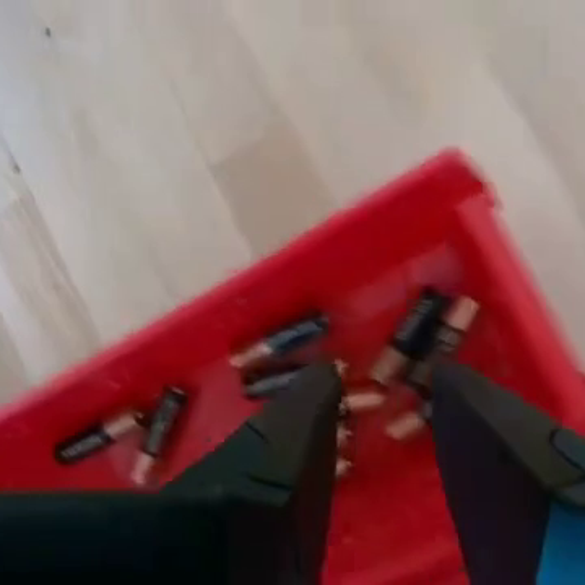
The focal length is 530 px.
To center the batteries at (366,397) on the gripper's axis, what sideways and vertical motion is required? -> You'd move 0.2 cm right and 7.4 cm down.
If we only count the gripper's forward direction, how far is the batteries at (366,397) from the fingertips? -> Around 11.4 cm forward.
